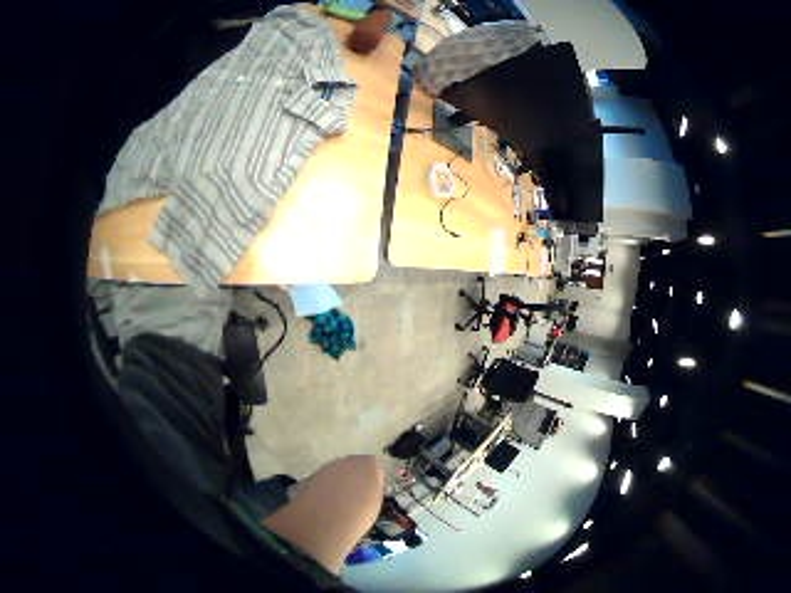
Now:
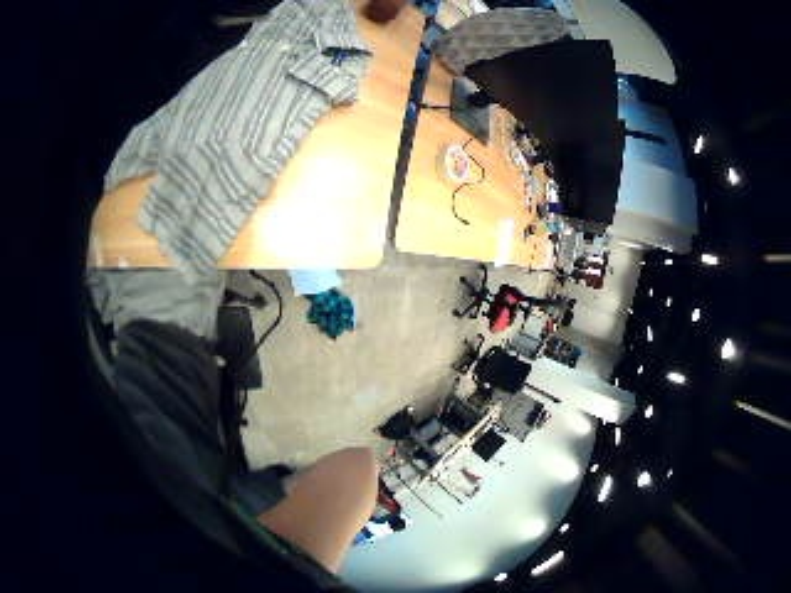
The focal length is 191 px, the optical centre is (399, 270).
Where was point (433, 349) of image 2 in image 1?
[438, 365]
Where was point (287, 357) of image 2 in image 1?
[291, 377]
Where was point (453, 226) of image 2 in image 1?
[444, 239]
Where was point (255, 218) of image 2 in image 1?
[260, 239]
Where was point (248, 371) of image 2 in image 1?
[253, 387]
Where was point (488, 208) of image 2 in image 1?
[477, 220]
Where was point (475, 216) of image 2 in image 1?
[465, 228]
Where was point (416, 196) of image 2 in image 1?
[406, 214]
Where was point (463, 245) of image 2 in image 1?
[455, 257]
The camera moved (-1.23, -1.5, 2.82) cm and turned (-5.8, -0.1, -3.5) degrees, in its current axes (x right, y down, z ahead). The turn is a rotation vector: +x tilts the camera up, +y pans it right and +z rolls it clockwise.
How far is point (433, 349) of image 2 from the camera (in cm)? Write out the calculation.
In image 1: (438, 365)
Lens distortion: small
Corrected for the turn = (438, 365) rotated by (5.8, 0.1, 3.5) degrees = (432, 344)
Disparity in y = 344 - 349 = -5 px, too small to triangulate
Depth by eye ~ 203.4 cm
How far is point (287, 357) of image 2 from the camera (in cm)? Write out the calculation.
In image 1: (291, 377)
Lens distortion: too large to triangulate
Depth by eye ~ 111.4 cm
